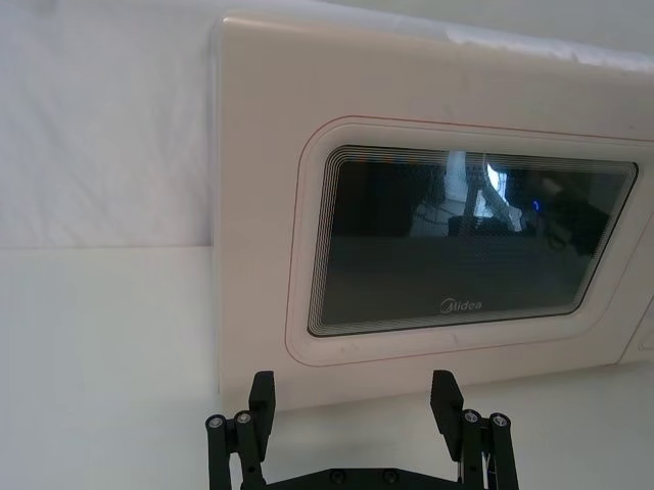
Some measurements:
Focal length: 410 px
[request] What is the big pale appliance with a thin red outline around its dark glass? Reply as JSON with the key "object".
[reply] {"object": "microwave oven"}
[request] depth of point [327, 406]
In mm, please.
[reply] 292 mm
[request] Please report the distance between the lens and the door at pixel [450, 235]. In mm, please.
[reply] 254 mm
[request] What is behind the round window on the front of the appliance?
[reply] The appliance's window isn't round; it's a rectangle with rounded corners, and its dark glass mostly shows reflections.
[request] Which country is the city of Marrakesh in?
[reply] Marrakesh is in Morocco.
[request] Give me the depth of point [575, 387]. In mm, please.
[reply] 339 mm
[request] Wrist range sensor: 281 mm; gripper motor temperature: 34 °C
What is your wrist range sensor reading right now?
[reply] My wrist range sensor reads 281 mm.
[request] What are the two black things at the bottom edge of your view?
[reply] Your gripper's fingers
